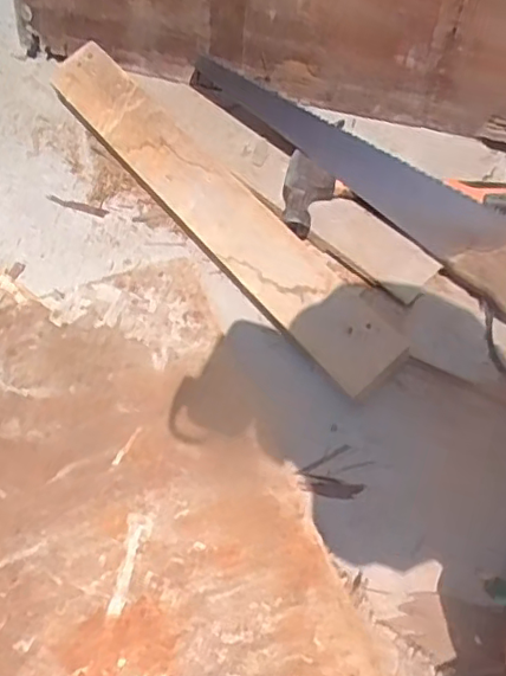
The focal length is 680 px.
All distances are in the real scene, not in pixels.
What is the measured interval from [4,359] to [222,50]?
379 mm

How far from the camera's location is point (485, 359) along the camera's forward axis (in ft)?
1.858

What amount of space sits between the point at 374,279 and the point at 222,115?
0.241m

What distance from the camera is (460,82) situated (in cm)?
63.1

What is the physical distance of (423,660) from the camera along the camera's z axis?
0.470 meters

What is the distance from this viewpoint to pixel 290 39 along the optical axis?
650 millimetres

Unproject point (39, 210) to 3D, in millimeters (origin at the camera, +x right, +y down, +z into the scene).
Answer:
(-208, -125, 657)

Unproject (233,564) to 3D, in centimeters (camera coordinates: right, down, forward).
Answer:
(-1.3, 14.8, 45.4)

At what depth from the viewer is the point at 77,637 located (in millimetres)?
434

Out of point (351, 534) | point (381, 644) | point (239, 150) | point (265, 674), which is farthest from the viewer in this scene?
point (239, 150)

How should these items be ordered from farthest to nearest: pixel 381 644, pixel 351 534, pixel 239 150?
pixel 239 150 > pixel 351 534 > pixel 381 644

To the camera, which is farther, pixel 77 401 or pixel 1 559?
pixel 77 401

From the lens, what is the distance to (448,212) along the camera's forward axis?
0.604m

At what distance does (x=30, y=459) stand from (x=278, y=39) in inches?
17.80

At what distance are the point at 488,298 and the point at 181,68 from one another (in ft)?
1.278

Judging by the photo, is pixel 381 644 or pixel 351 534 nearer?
pixel 381 644

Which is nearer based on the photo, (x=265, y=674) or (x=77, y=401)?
(x=265, y=674)

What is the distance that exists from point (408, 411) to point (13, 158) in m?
0.466

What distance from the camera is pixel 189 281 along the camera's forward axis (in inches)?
21.90

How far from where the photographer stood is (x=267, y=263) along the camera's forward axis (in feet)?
1.872

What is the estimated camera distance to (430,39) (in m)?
0.612

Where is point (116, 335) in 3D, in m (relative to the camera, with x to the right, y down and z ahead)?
(-0.107, -0.002, 0.534)

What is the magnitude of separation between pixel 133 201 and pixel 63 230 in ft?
0.236
